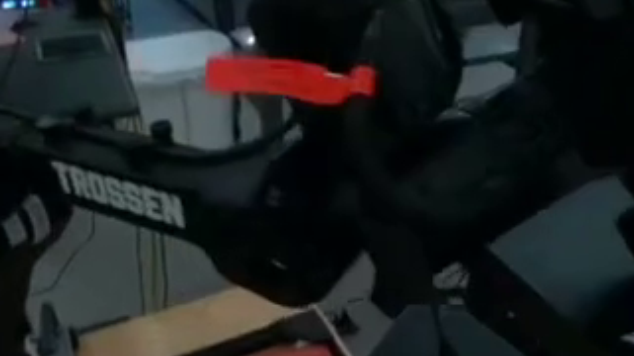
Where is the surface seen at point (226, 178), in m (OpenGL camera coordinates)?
(-0.042, -0.001, -0.308)

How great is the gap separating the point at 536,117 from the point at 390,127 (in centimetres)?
5.9

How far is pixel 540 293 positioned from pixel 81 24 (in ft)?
3.888

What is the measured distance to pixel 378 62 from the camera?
22.9 cm

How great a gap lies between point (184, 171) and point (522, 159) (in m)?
0.165

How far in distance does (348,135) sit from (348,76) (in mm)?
22

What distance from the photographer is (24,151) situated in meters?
0.376

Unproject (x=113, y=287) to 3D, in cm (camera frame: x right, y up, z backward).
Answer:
(-64.5, -35.3, -207.4)

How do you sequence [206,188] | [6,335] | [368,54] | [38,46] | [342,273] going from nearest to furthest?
1. [368,54]
2. [342,273]
3. [206,188]
4. [6,335]
5. [38,46]

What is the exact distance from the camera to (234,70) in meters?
0.232

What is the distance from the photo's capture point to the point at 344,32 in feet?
0.744

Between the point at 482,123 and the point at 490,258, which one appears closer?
the point at 482,123

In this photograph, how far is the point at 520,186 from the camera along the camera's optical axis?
24.6 centimetres

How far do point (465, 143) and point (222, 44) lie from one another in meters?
2.286

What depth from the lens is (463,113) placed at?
0.858ft

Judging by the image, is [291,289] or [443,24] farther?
[291,289]

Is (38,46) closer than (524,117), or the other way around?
(524,117)

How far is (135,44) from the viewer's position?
97.77 inches

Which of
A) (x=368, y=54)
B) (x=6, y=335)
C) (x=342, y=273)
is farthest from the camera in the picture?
(x=6, y=335)

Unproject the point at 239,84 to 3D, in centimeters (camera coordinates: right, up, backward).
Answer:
(-2.7, 3.3, -23.3)

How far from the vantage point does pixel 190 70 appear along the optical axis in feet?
7.506

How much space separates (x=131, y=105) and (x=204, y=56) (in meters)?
1.422

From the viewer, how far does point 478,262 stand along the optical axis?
31.8cm
